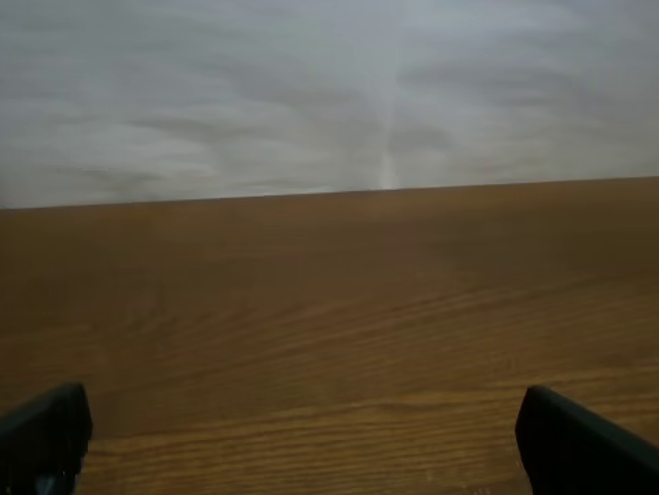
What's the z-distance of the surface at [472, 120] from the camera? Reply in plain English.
The distance between the camera and the surface at [472, 120] comes out to 26.0in.
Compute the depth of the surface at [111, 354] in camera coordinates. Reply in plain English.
In this image, the depth of the surface at [111, 354] is roughly 13.7in.
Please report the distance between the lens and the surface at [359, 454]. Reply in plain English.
The surface at [359, 454] appears at a camera distance of 11.3in.
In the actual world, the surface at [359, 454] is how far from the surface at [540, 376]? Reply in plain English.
Measured point to point, the surface at [359, 454] and the surface at [540, 376] are 6.6in apart.
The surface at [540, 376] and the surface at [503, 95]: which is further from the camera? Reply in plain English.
Comparing the surface at [503, 95] and the surface at [540, 376], the more distant object is the surface at [503, 95].
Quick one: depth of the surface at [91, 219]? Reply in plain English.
The distance between the camera and the surface at [91, 219] comes out to 21.5in.
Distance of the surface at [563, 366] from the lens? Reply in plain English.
Looking through the camera, the surface at [563, 366] is about 14.7in away.
